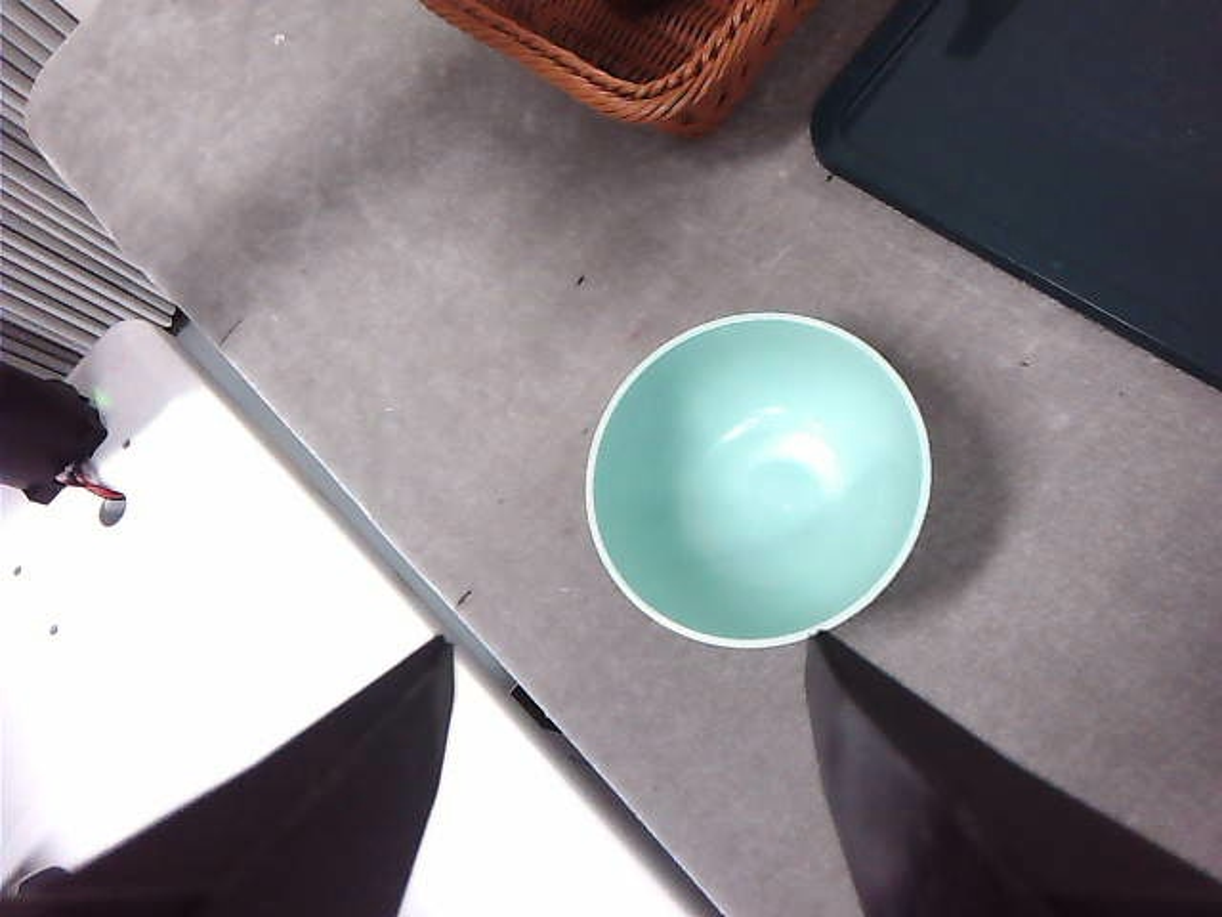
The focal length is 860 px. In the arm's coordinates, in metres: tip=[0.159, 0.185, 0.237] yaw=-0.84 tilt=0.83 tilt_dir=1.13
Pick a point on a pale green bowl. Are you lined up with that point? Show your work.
Pale green bowl: pixel (757, 476)
Where the gripper would land if lowered straight down: (856, 749)
Error right in the picture ≈ -0.029 m
Error up in the picture ≈ 0.105 m
Picture right, in the arm's axes = (cos(yaw), sin(yaw)) = (cos(-0.84), sin(-0.84)) = (0.667, -0.745)
Picture up, in the arm's axes = (-sin(yaw), cos(yaw)) = (0.745, 0.667)
Move = error right × picture right + error up × picture up = -0.029 × (0.667, -0.745) + 0.105 × (0.745, 0.667) = (0.059, 0.092) m
Target = tip + move = (0.159, 0.185) + (0.059, 0.092) = (0.218, 0.277) m
Distance to move = √(0.059² + 0.092²) = 0.109 m
Lined up (within 0.02 m)? 0.109 ≥ 0.02, so no
